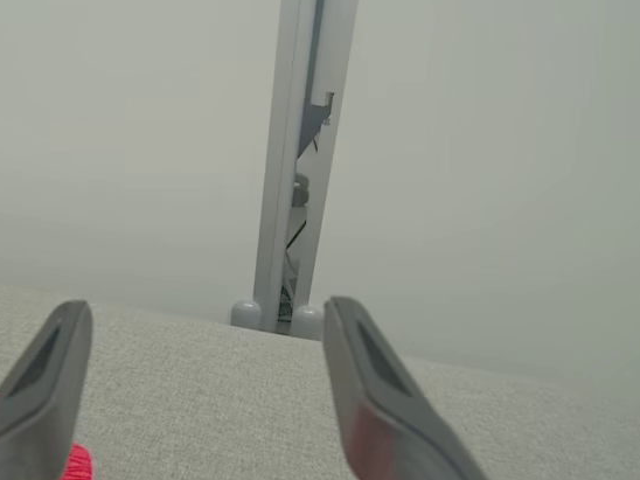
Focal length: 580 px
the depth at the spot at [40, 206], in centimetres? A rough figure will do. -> 67 cm.
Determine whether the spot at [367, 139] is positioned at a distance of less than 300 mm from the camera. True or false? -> False.
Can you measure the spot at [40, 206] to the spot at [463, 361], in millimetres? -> 540 mm.
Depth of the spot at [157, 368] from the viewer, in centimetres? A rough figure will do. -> 36 cm.
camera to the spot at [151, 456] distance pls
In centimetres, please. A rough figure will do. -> 28 cm.
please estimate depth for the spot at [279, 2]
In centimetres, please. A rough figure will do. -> 60 cm.
